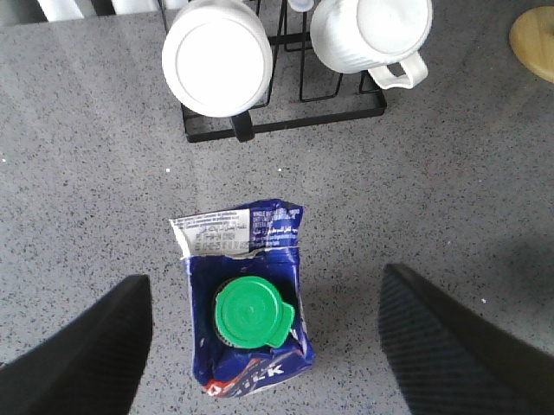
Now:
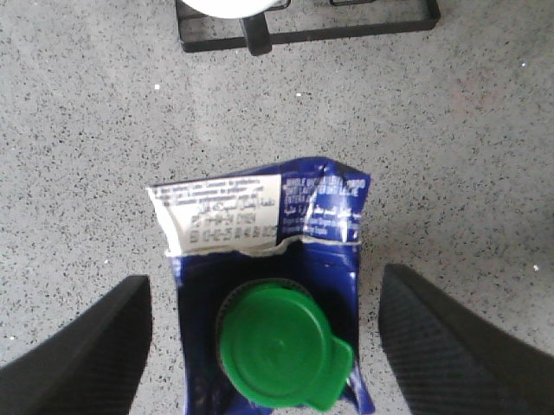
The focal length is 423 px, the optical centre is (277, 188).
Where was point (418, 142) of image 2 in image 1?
[377, 202]
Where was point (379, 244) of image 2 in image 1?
[351, 286]
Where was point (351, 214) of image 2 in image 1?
[291, 229]
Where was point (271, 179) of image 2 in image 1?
[243, 211]
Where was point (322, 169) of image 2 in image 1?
[275, 205]
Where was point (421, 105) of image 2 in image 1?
[378, 173]
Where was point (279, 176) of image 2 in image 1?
[248, 210]
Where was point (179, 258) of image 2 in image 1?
[189, 258]
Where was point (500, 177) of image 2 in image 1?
[447, 227]
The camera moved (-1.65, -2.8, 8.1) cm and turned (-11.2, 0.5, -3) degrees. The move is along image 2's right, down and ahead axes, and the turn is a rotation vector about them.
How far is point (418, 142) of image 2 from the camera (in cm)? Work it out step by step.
In image 1: (377, 202)
Lens distortion: small
With the camera's turn undone = (377, 202) rotated by (11.2, -0.5, 3) degrees = (376, 124)
Disparity in x = 376 - 418 = -42 px
Pixels from centre = 376 - 277 = 99 px
Depth = (focal length * move right - pixels from centre * move ahead) / disparity = (423 * (-1.65) - 99 * 8.1) / (-42) = (-697.95 - 801.9) / (-42) = -1499.85 / (-42) = 35.7 cm
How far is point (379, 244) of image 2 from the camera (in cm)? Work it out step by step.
In image 1: (351, 286)
Lens distortion: small
With the camera's turn undone = (351, 286) rotated by (11.2, -0.5, 3) degrees = (342, 205)
Disparity in y = 205 - 244 = -39 px
Pixels from centre = 205 - 188 = 17 px
Depth = (focal length * move down - pixels from centre * move ahead) / disparity = (423 * (-2.8) - 17 * 8.1) / (-39) = (-1184.4 - 137.7) / (-39) = -1322.1 / (-39) = 33.9 cm
